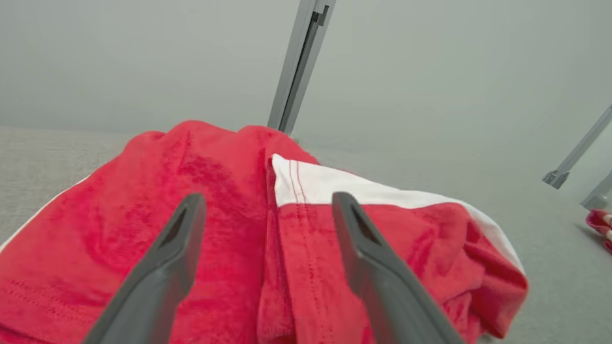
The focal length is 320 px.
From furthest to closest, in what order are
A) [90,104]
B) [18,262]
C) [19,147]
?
[90,104] → [19,147] → [18,262]

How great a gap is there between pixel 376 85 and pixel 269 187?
562 millimetres

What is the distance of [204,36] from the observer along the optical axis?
0.515m

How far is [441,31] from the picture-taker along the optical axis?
0.668 m

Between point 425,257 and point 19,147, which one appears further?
point 19,147

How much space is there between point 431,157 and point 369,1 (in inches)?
17.90

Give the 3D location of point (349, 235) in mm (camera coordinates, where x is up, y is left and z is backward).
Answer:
(-17, -12, -87)

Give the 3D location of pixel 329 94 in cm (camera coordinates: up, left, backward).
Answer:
(16.1, -4.9, -67.9)

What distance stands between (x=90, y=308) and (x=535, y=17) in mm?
914

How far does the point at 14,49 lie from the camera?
42.2cm

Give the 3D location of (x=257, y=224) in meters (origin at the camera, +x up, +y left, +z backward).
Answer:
(-0.033, 0.030, -0.195)

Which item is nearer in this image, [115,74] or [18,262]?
[18,262]

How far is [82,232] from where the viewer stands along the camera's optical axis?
165mm

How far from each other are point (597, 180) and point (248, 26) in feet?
3.785

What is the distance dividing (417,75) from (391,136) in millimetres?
150

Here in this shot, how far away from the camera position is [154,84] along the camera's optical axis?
1.734ft

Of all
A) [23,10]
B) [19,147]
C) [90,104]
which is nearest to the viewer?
[19,147]

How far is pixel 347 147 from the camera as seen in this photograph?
77.8 cm

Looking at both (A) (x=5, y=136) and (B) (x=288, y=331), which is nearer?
(B) (x=288, y=331)

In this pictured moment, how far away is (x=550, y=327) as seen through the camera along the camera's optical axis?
0.256 meters

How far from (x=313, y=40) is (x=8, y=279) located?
57.2 cm

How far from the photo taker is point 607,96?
3.077ft

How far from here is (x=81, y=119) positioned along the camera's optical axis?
513 mm
